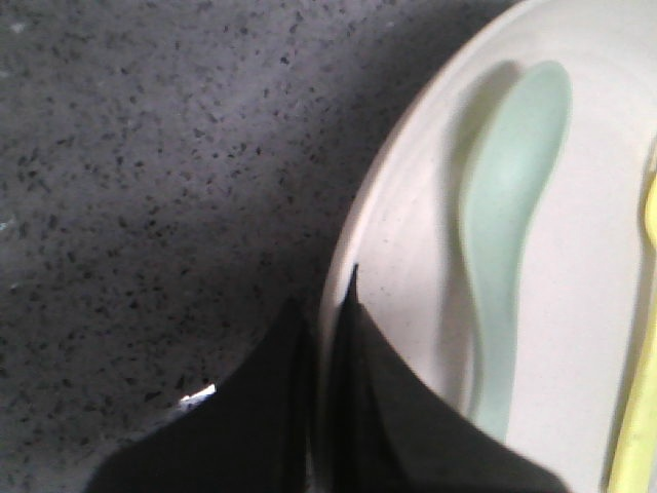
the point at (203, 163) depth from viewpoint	15.5 centimeters.
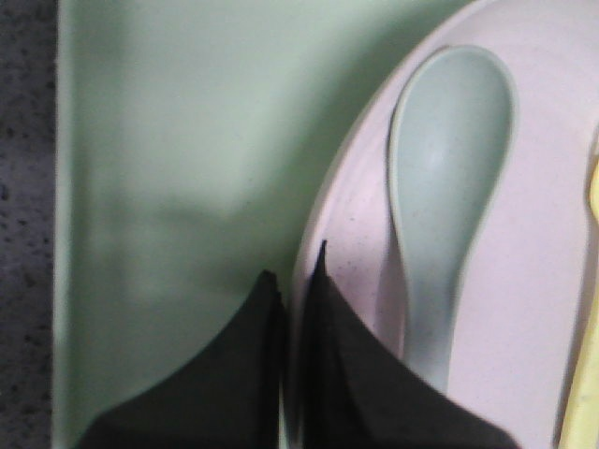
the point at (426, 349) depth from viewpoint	16.7 centimeters.
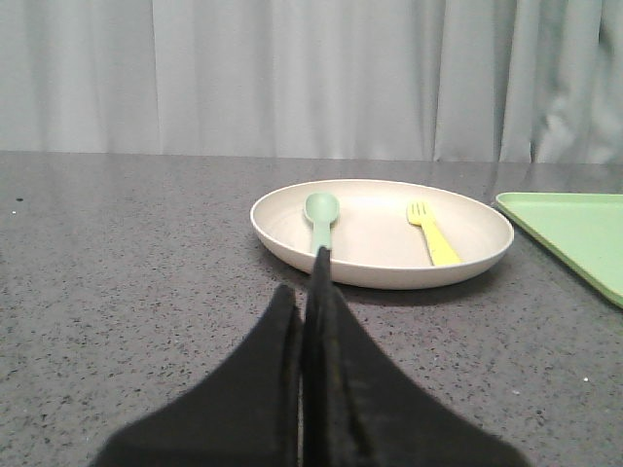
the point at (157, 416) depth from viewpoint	6.3 centimeters.
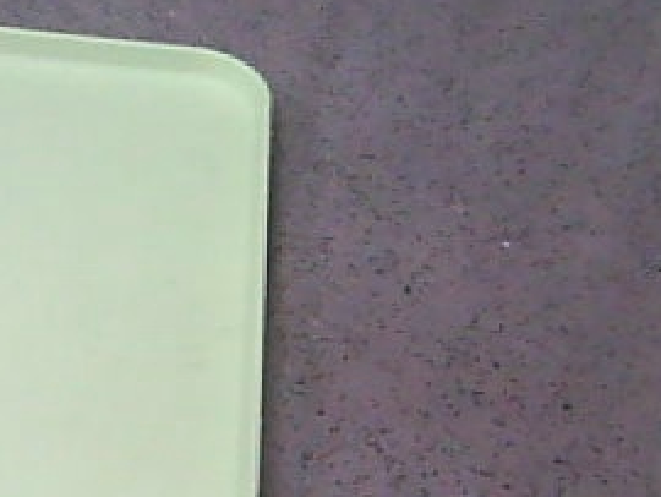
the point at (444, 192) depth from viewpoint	47.8 centimeters.
